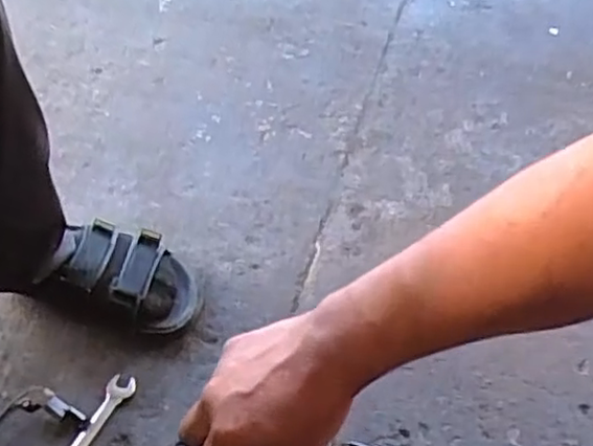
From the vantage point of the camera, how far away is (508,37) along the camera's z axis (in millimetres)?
1118

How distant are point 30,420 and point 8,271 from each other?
154mm

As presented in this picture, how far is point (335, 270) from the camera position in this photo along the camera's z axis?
2.826 feet

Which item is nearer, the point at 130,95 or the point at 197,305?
the point at 197,305

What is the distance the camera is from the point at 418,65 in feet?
3.572

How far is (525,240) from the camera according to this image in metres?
0.363

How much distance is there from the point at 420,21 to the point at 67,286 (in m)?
0.705

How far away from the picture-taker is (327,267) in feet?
2.830

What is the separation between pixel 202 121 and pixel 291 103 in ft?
0.441

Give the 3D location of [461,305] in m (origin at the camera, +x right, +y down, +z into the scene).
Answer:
(0.092, 0.046, 0.388)

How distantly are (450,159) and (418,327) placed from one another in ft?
1.962

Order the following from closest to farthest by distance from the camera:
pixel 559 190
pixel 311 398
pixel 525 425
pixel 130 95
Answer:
1. pixel 559 190
2. pixel 311 398
3. pixel 525 425
4. pixel 130 95

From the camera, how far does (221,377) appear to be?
0.448 meters

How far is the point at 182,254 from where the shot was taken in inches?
34.14

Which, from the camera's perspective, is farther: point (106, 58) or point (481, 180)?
point (106, 58)

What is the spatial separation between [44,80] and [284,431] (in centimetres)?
79.6

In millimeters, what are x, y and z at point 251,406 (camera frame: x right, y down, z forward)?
(-27, 111, 423)

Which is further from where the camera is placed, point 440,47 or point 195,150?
point 440,47

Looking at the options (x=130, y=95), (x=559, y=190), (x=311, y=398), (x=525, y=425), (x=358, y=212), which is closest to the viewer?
(x=559, y=190)

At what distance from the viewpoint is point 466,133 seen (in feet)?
3.277

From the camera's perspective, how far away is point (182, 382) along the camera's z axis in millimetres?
769

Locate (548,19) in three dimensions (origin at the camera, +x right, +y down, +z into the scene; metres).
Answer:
(0.406, -0.327, 1.146)

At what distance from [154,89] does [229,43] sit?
0.148 metres
